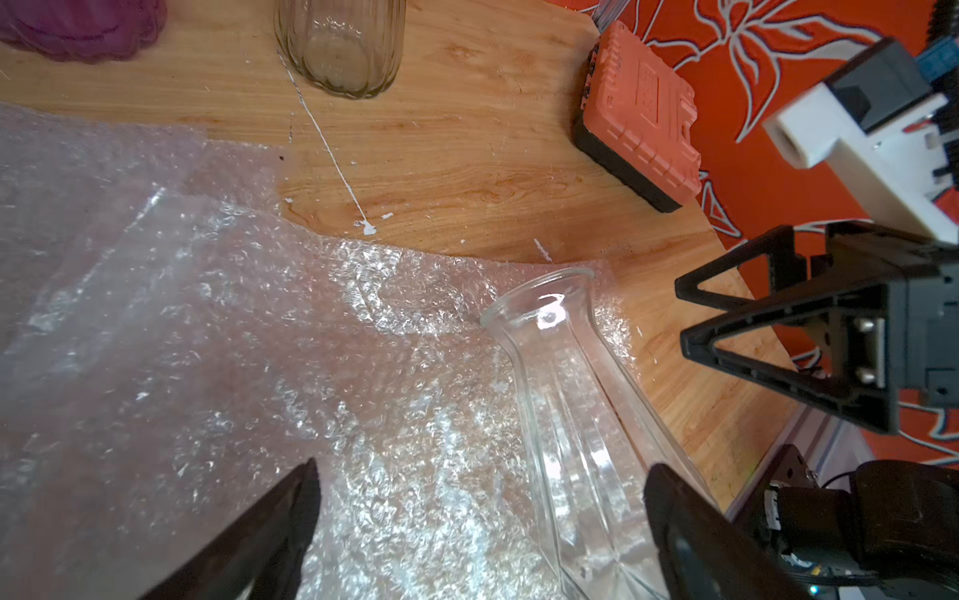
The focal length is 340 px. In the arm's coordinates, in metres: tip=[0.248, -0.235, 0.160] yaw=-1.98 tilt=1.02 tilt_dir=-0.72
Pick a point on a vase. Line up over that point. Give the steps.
Vase: at (571, 416)
Where the gripper would land: (382, 479)
Offset right in the picture: about 0.152 m
Offset up in the picture: about 0.044 m
Picture right, in the arm's axes = (cos(yaw), sin(yaw)) = (cos(-1.98), sin(-1.98)) = (-0.398, -0.917)
Picture up, in the arm's axes = (-sin(yaw), cos(yaw)) = (0.917, -0.398)
Move = offset right * picture right + offset up * picture up = 0.152 * (-0.398, -0.917) + 0.044 * (0.917, -0.398) = (-0.020, -0.157) m
Target = tip + move = (0.248, -0.235) + (-0.020, -0.157) = (0.228, -0.392) m
Length of the move = sqrt((-0.020)^2 + (-0.157)^2) = 0.158 m
Lined up already (within 0.02 m)? 0.158 >= 0.02, so no
